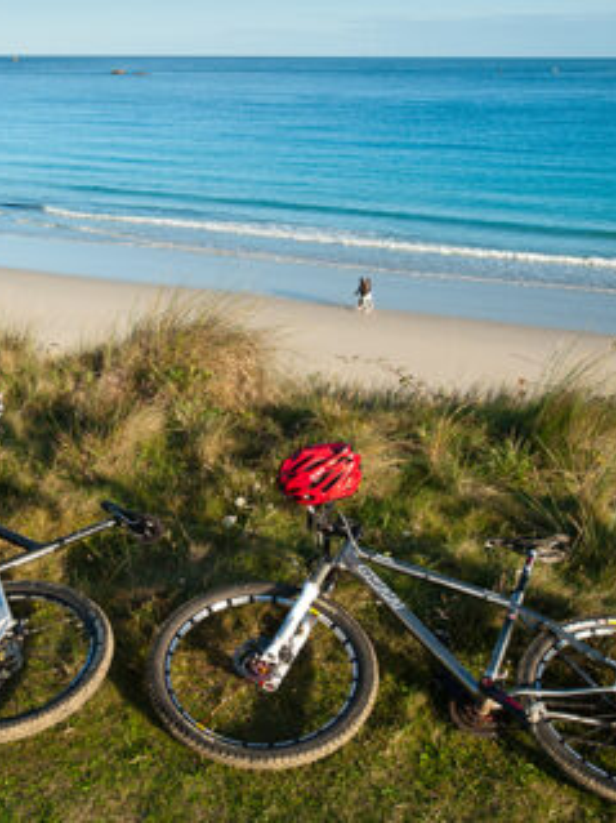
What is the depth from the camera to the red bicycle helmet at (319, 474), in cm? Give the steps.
Edges: (276, 475), (362, 475)
Real size across the view ≈ 35.8 cm
Apparent size = 362 - 276 = 86 px
Focal length ≈ 790 px
Depth = focal length × real size / apparent size = 790 × 35.8 / 86 = 328.9 cm
